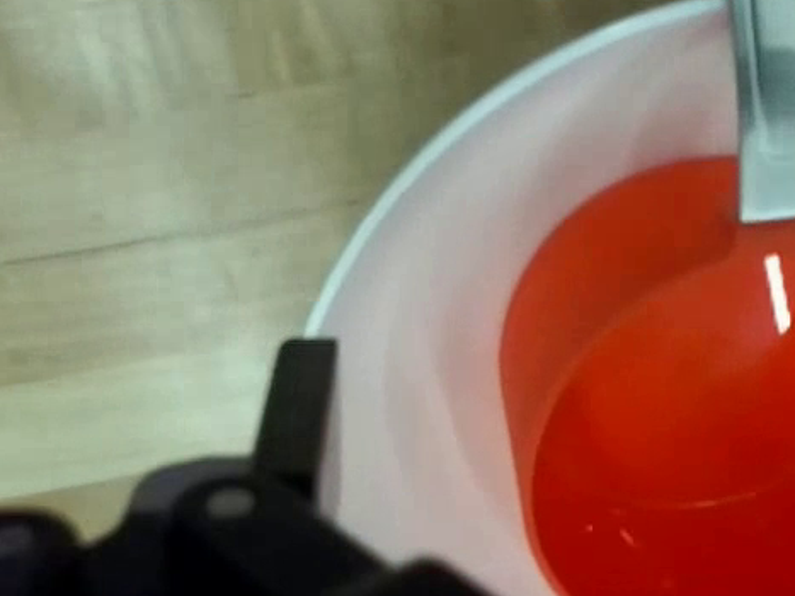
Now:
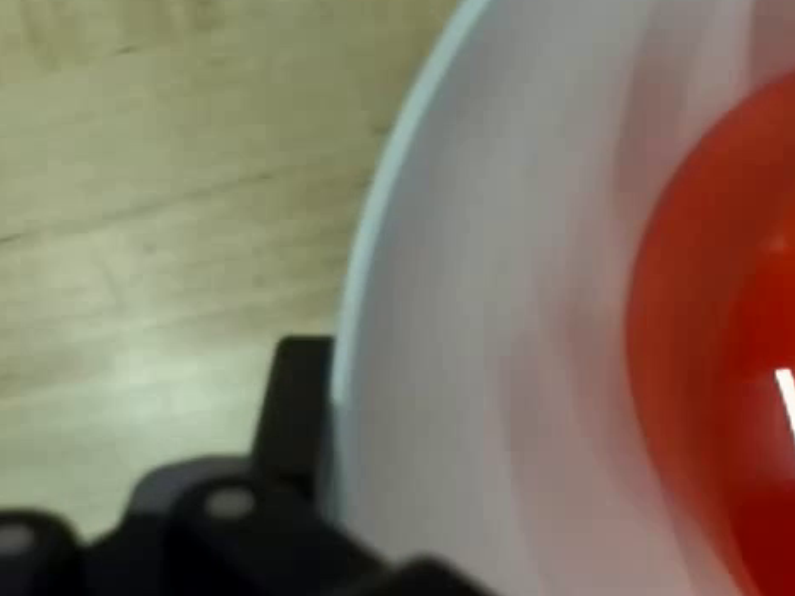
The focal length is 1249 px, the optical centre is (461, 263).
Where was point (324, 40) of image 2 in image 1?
[402, 95]
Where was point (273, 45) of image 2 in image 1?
[361, 97]
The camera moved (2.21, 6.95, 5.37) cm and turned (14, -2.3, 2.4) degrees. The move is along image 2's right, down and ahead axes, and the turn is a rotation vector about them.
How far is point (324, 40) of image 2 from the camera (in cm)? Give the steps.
Match in image 1: (402, 95)
Lens distortion: small
With the camera's turn undone = (402, 95) rotated by (-14, 2.3, -2.4) degrees = (452, 403)
Shift in y = 403 - 40 = 363 px
Pixels from centre = 403 - 263 = 140 px
Depth = (focal length * move down - pixels from centre * move ahead) / shift = (1249 * 6.95 - 140 * 5.37) / 363 = (8680.55 - 751.8) / 363 = 7928.75 / 363 = 21.8 cm
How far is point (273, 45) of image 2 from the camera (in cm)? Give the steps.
Match in image 1: (361, 97)
Lens distortion: small
With the camera's turn undone = (361, 97) rotated by (-14, 2.3, -2.4) degrees = (411, 407)
Shift in y = 407 - 45 = 362 px
Pixels from centre = 407 - 263 = 144 px
Depth = (focal length * move down - pixels from centre * move ahead) / shift = (1249 * 6.95 - 144 * 5.37) / 362 = (8680.55 - 773.28) / 362 = 7907.27 / 362 = 21.8 cm
